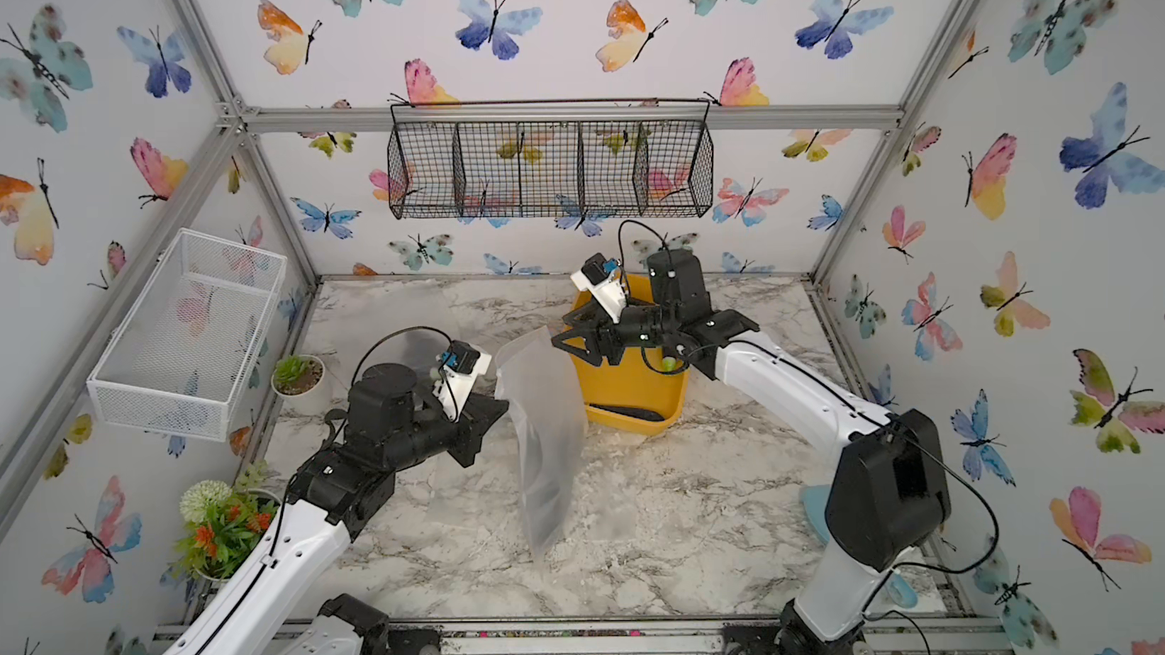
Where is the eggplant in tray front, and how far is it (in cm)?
(639, 414), 96.1 cm
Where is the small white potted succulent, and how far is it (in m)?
(295, 380), 0.947 m
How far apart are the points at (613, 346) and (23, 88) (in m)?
0.758
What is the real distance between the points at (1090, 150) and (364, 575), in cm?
112.8
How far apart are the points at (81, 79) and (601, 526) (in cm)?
95.9
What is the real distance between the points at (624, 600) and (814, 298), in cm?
81.1
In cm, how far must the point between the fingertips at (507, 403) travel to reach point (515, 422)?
2.8
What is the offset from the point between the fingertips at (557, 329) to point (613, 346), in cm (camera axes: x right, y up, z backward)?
7.5, -2.2, 7.4
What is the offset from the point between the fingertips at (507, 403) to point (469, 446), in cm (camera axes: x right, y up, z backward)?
-4.0, -3.7, 9.6
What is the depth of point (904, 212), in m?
0.991
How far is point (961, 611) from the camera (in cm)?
82.7
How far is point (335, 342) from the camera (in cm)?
112.0
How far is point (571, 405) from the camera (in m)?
0.899
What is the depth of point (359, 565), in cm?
83.8
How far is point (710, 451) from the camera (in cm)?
96.0
